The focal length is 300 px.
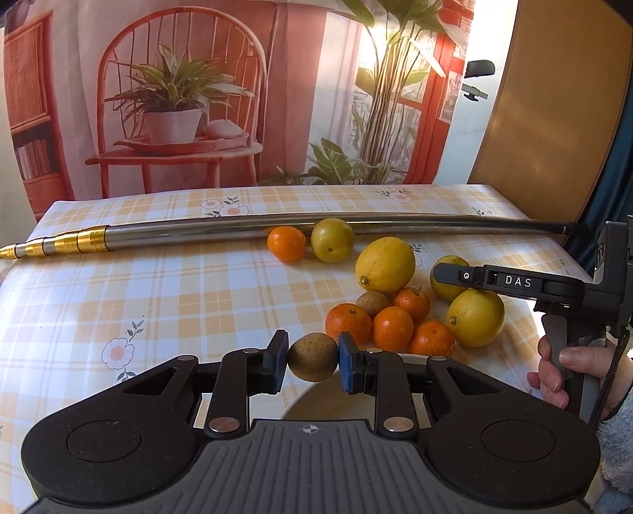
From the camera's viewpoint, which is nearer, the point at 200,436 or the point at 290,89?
the point at 200,436

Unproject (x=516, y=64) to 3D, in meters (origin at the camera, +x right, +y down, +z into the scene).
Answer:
(0.465, -0.457, 0.423)

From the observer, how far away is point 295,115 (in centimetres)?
63.4

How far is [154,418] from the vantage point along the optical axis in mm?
57

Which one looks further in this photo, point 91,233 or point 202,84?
point 202,84

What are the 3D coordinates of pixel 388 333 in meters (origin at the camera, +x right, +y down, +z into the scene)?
(0.062, 0.053, 0.227)

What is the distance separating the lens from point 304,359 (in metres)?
0.131

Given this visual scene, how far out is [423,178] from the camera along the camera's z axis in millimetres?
784

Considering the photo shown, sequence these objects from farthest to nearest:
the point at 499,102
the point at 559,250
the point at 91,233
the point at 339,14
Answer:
1. the point at 499,102
2. the point at 339,14
3. the point at 559,250
4. the point at 91,233

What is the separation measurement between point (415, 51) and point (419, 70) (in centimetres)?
5.2

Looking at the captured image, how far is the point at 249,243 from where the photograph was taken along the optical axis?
0.322 metres

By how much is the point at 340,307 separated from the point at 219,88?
576 mm

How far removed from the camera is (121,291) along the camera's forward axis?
0.247 meters

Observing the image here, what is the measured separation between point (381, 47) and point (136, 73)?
56.1 cm

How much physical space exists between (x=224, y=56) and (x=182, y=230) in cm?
46.2

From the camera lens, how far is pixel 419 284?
0.309m

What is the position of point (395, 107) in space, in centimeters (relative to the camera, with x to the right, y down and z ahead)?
(21.2, -39.8, 64.2)

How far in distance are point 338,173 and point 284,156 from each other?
15.1 centimetres

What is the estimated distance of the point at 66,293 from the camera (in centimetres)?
23.0

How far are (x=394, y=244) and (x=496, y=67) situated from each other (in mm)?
913

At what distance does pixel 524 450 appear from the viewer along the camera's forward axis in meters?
0.041

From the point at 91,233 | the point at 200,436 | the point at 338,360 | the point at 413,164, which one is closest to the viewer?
the point at 200,436

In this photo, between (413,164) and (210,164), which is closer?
(210,164)
